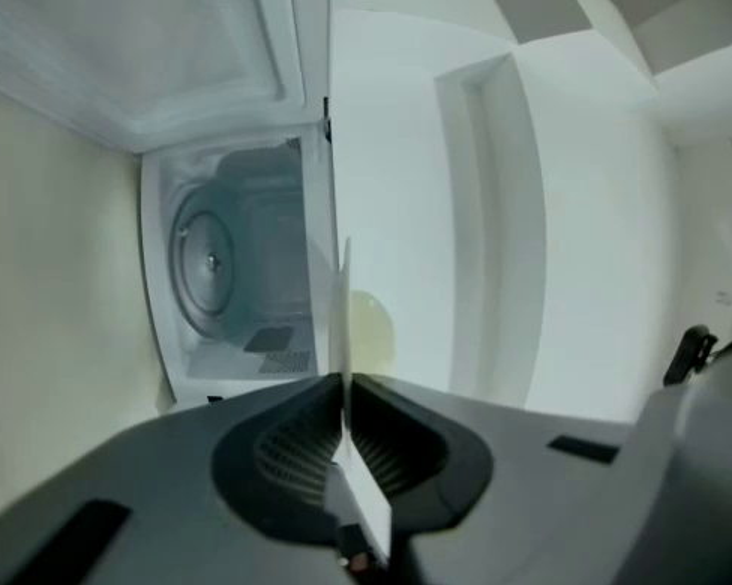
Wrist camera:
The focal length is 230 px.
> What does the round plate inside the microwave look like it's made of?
Clear glass
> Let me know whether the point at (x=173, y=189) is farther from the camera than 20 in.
no
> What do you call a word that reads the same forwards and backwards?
A palindrome
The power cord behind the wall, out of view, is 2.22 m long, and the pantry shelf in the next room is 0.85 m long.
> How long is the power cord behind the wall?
The power cord behind the wall is 2.22 m long.
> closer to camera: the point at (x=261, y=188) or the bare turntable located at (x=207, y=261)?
the bare turntable located at (x=207, y=261)
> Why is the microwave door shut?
It isn't shut; the microwave door is standing open.
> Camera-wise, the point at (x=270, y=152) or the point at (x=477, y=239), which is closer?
the point at (x=270, y=152)
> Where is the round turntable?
The turntable is inside the microwave.
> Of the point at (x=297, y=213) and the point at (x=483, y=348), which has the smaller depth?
the point at (x=297, y=213)
